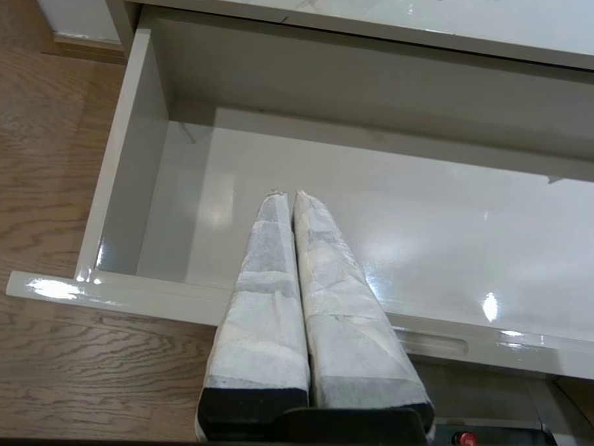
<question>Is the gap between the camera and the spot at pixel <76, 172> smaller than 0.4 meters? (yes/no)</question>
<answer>no</answer>
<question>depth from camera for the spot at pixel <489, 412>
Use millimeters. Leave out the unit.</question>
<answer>667</answer>
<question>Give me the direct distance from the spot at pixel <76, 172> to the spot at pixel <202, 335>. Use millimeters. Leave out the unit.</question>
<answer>477</answer>
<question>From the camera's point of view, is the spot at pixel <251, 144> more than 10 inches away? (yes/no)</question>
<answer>yes</answer>
